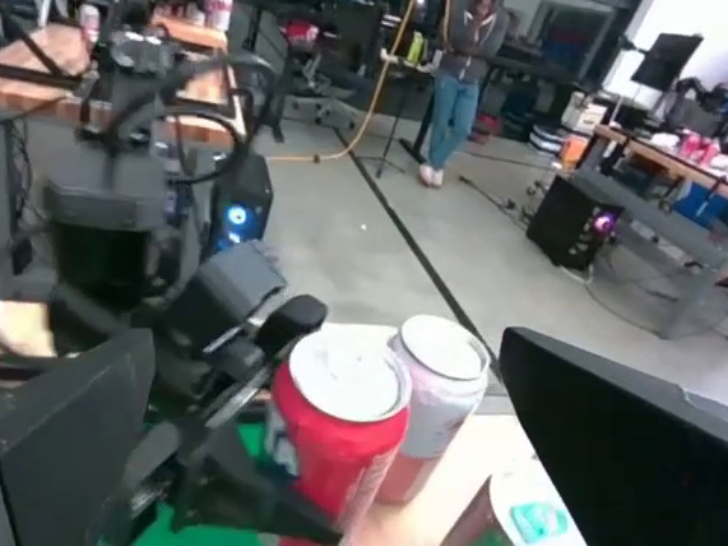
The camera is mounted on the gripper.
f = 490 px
lateral correction for the red cola can at [343, 384]: right
the pink-white can at [437, 349] left-right relation to gripper: right
Wrist-cam up/down from the gripper's centerline toward the red cola can at [343, 384]: down
forward distance from the jaw tips along the approach axis to the pink-white can at [437, 349] (mm): 163
viewer distance to the red cola can at [343, 384] (mm): 218
